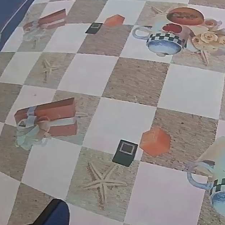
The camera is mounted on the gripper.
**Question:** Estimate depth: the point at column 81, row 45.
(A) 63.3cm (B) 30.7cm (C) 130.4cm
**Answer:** (B) 30.7cm

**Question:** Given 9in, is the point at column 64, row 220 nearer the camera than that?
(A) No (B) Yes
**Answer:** (B) Yes

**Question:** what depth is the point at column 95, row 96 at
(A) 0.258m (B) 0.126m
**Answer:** (A) 0.258m

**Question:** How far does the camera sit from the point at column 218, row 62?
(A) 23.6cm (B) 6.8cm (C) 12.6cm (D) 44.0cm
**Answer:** (A) 23.6cm

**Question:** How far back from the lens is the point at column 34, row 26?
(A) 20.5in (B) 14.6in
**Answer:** (B) 14.6in

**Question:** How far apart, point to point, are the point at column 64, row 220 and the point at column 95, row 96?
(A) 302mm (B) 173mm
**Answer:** (B) 173mm

